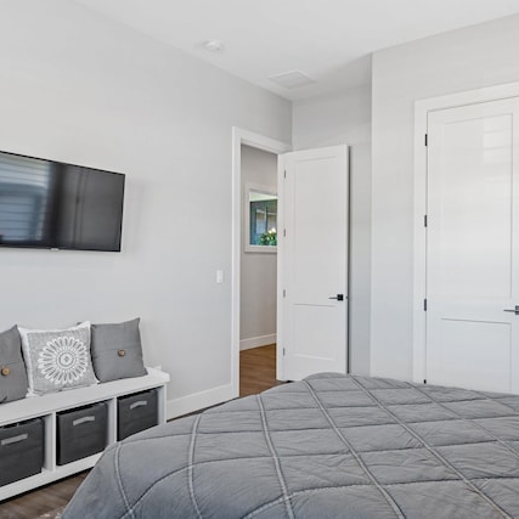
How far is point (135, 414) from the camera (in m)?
3.21
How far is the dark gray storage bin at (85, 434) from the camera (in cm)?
288.1
